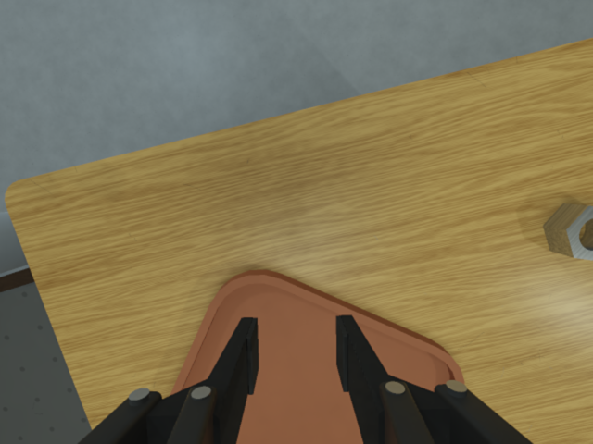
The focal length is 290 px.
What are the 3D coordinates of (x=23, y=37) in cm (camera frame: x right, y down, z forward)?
(-102.3, -69.3, 108.3)

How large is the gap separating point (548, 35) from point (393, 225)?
1.412 metres

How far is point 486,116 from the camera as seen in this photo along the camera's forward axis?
21.5cm

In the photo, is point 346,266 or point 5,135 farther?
point 5,135

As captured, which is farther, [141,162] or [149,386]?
[149,386]

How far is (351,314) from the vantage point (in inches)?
8.81

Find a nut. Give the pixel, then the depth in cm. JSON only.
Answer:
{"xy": [568, 231], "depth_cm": 20.7}

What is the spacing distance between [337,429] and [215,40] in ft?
4.099

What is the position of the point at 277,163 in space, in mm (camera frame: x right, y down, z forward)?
(-14, -45, 220)

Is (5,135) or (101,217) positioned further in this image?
(5,135)

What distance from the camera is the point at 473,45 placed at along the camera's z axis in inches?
42.90

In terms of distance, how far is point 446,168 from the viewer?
0.221 m

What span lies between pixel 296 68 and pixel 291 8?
0.690ft

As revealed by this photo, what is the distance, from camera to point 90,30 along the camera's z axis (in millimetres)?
1080

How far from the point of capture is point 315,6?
42.09 inches

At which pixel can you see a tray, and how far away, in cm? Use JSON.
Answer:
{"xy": [304, 358], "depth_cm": 24.0}

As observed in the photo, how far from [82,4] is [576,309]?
62.32 inches

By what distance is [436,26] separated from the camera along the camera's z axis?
3.543 feet

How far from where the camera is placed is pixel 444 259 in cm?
23.1
